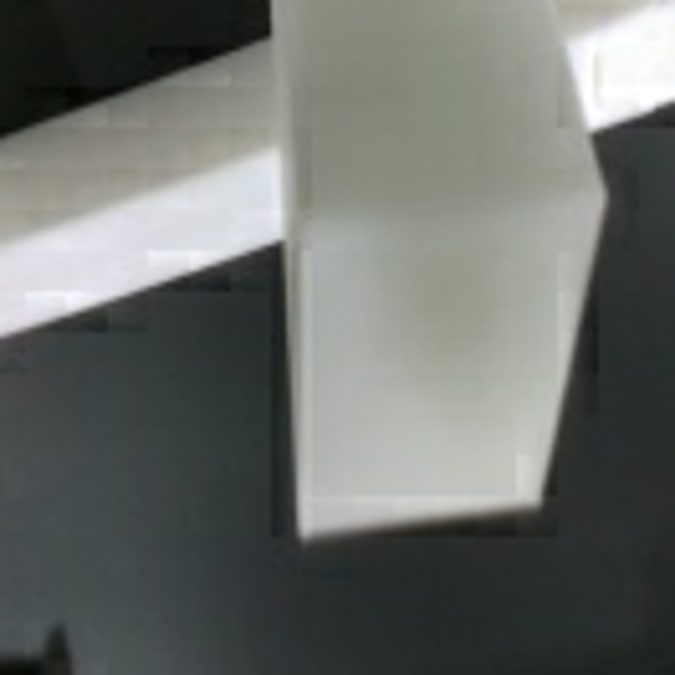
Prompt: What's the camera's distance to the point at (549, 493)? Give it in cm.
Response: Roughly 35.4 centimetres.

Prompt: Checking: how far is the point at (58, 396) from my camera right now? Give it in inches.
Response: 12.4 inches.

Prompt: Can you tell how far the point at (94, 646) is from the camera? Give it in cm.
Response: 39.5 centimetres from the camera.

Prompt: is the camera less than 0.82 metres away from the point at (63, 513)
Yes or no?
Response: yes

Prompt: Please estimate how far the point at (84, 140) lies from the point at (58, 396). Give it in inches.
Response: About 3.4 inches, straight-line.

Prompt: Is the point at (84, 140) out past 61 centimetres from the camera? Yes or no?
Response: no

